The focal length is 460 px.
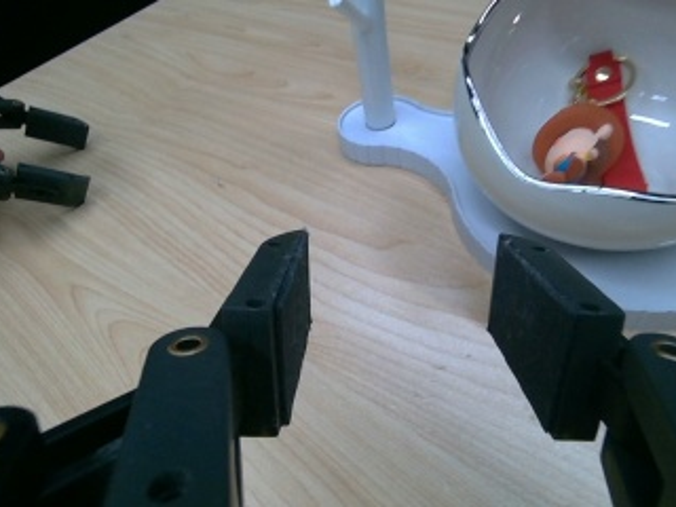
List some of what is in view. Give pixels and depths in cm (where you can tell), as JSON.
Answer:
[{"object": "white bowl", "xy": [660, 159], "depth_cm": 22.0}, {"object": "keyring", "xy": [577, 142]}]

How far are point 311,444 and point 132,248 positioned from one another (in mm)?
174

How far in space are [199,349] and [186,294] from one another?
0.20 meters

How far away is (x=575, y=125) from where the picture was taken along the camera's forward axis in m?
0.20

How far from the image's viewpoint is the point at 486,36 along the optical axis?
206mm

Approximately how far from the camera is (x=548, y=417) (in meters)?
0.08

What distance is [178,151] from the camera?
34.9cm

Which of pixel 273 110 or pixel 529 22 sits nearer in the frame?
pixel 529 22

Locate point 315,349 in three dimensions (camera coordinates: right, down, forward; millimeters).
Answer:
(-10, 46, 220)

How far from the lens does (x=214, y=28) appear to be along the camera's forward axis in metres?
0.48

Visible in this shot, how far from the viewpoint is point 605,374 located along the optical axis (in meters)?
0.07

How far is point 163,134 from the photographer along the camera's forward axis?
1.208 ft

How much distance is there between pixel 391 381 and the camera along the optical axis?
7.98 inches

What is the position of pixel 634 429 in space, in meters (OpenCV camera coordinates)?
(0.044, 0.026, 0.065)

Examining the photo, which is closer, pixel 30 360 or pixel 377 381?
pixel 377 381

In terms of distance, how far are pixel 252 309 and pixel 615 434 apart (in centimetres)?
6.0

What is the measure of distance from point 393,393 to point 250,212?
0.15 metres

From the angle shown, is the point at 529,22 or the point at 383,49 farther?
the point at 383,49
